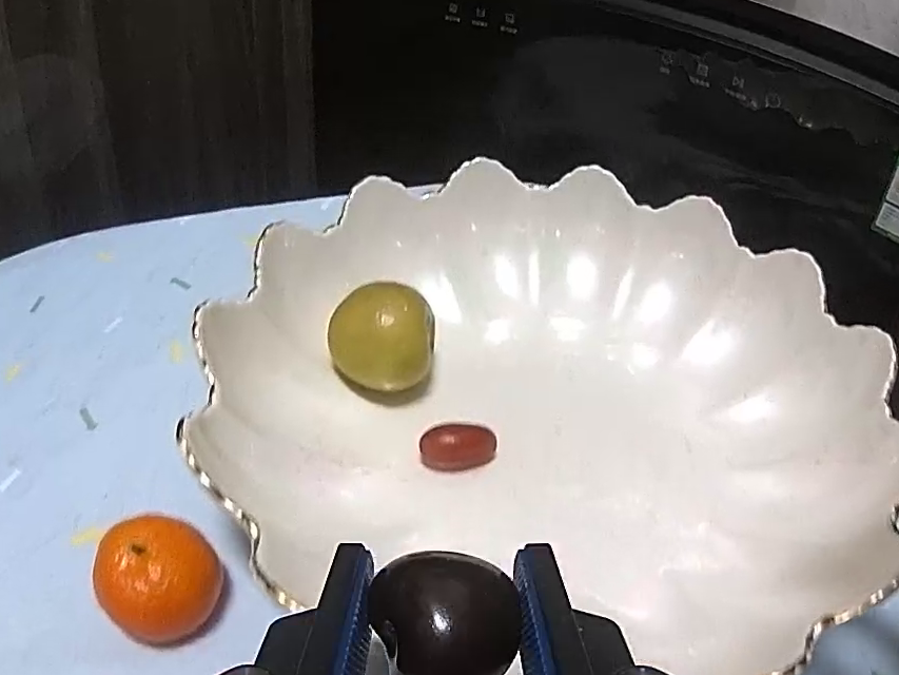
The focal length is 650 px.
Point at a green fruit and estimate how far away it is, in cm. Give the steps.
Position in the image: (383, 325)
Endpoints: (380, 282), (380, 392)
Span in pixels = 392 - 282 = 110 px
True span: about 4.7 cm
Depth = focal length * true span / span in pixels = 650 * 4.7 / 110 = 27.8 cm
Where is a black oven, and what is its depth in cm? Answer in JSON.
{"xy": [546, 35], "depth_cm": 44.7}
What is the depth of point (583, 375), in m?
0.31
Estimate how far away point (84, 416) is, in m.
0.28
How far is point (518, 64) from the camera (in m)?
0.48
